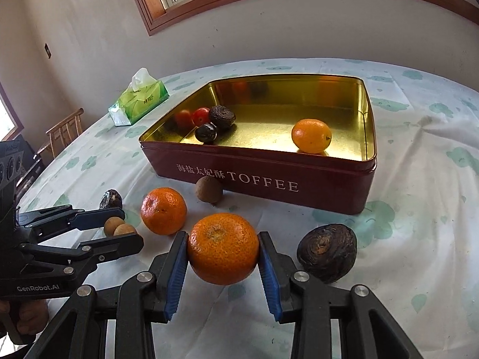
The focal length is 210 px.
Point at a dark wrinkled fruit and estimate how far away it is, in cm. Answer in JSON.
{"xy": [327, 250], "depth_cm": 10.3}
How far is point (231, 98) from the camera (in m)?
0.322
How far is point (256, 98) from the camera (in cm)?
30.1
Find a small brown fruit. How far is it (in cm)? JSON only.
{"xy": [209, 189], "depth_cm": 17.8}
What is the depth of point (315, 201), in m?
0.147
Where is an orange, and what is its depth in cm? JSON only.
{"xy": [224, 243], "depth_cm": 10.1}
